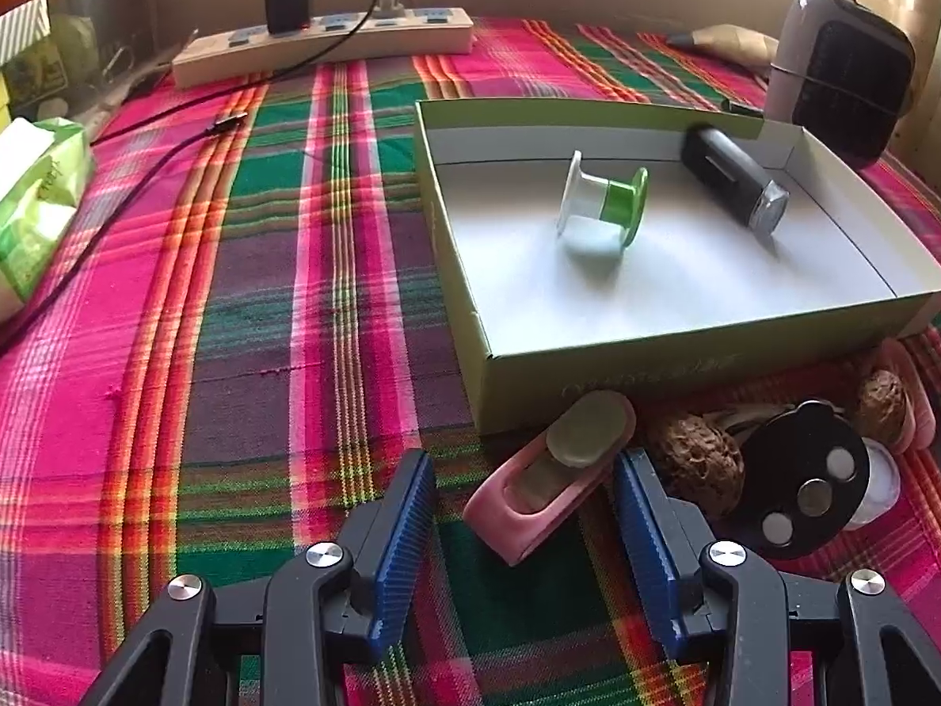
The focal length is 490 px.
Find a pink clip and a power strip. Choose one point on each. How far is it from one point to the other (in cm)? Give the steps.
Pink clip: pixel (582, 442), depth ≈ 11.5 cm
Power strip: pixel (424, 31), depth ≈ 32.5 cm
Gap in the image plane ≈ 28.1 cm
Depth gap = 32.5 − 11.5 = 21.0 cm
Distance = √(gap in the image plane² + depth gap²) = √(28.1² + 21.0²) = 35.1 cm
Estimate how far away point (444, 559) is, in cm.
11.4
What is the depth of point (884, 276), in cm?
21.9
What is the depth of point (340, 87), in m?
0.288
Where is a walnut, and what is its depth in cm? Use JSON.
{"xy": [696, 456], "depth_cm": 11.1}
